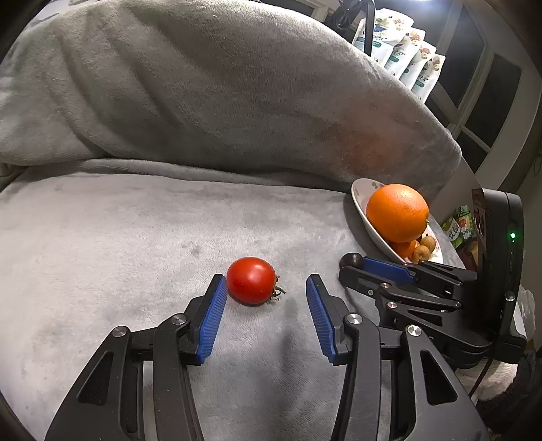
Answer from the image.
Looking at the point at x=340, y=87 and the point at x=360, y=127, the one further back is the point at x=360, y=127.
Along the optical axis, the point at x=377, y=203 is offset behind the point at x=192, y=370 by 105 millimetres.
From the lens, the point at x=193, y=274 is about 140 millimetres away.
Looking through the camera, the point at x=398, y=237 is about 191 millimetres away.
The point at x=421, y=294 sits 111 millimetres from the camera.
